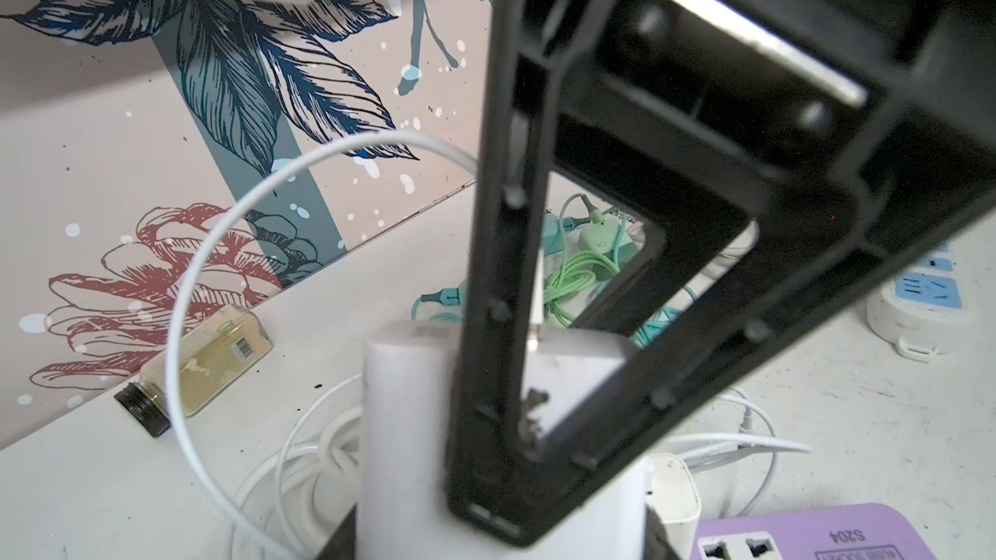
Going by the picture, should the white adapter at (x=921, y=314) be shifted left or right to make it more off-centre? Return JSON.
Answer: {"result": "right"}
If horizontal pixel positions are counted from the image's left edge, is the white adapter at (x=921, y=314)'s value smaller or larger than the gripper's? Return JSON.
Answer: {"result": "larger"}
